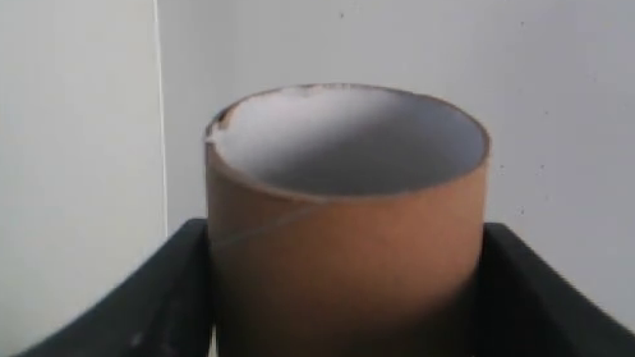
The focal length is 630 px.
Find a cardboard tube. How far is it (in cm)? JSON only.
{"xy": [374, 297], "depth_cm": 9.0}
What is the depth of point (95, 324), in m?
0.08
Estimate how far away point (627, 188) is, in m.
0.52
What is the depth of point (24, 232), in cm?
78.2
